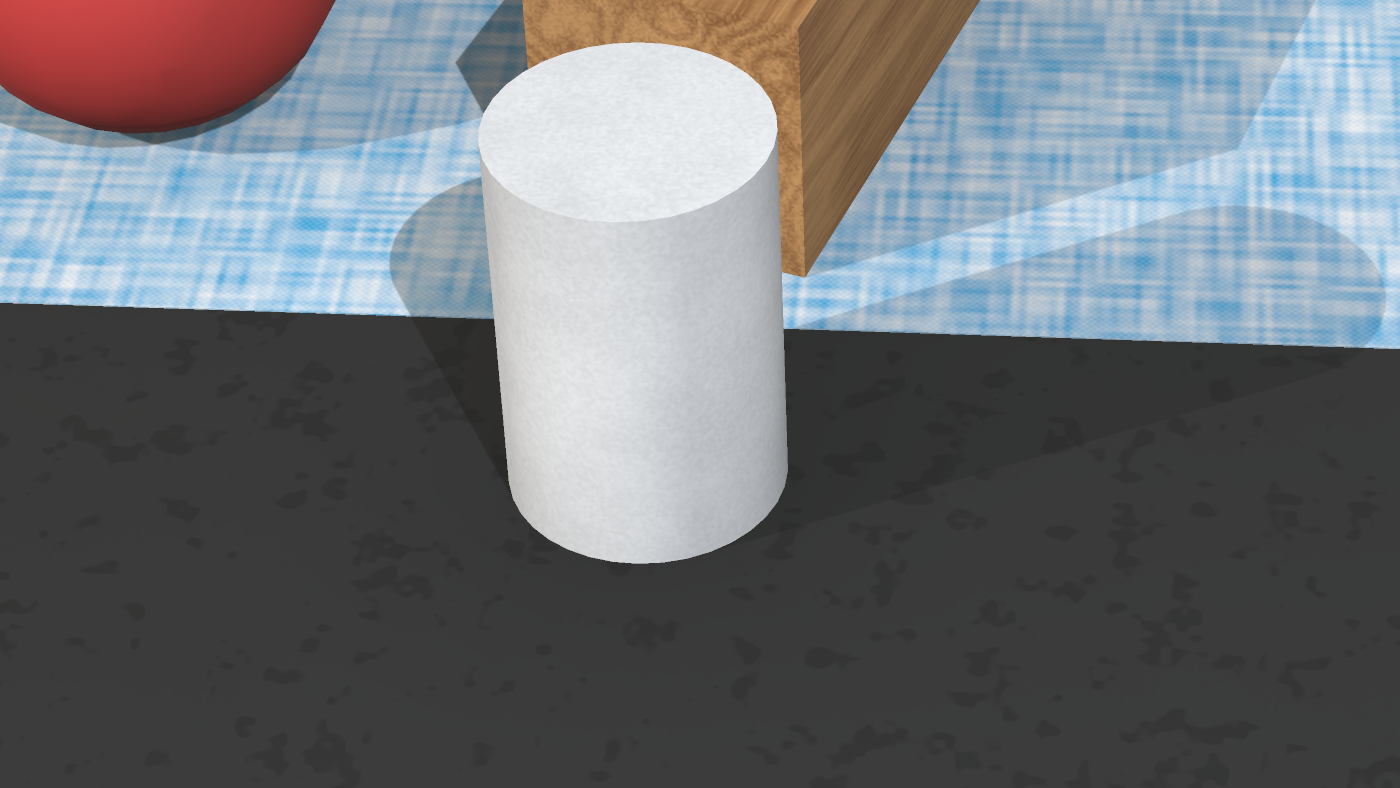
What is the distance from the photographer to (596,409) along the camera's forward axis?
0.530 meters

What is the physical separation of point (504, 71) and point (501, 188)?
119 millimetres

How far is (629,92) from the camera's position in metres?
0.530

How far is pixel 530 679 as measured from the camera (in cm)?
53.1

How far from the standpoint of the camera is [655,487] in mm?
538

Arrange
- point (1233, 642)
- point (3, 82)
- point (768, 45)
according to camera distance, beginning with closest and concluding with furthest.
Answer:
point (1233, 642) < point (768, 45) < point (3, 82)

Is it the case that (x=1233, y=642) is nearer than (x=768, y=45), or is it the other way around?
(x=1233, y=642)

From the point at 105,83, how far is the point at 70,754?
11.7 centimetres

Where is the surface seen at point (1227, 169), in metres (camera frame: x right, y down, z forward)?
(0.079, -0.033, 0.608)

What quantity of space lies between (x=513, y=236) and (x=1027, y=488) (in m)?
0.084

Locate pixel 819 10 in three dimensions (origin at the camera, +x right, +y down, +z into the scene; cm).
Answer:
(1.7, -5.4, 57.0)

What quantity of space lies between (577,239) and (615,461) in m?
0.037

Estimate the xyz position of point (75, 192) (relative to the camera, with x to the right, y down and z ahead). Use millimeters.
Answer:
(-94, -30, 614)

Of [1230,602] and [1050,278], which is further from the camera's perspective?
[1050,278]

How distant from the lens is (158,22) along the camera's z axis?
0.589m

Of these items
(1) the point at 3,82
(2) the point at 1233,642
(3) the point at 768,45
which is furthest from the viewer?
(1) the point at 3,82

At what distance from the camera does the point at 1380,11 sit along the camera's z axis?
0.637 m

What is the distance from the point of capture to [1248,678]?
0.526 metres

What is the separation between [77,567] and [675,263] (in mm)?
97

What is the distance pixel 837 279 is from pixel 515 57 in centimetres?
7.5

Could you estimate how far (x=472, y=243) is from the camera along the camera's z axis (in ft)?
1.971

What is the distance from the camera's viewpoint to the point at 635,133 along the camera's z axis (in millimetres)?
523
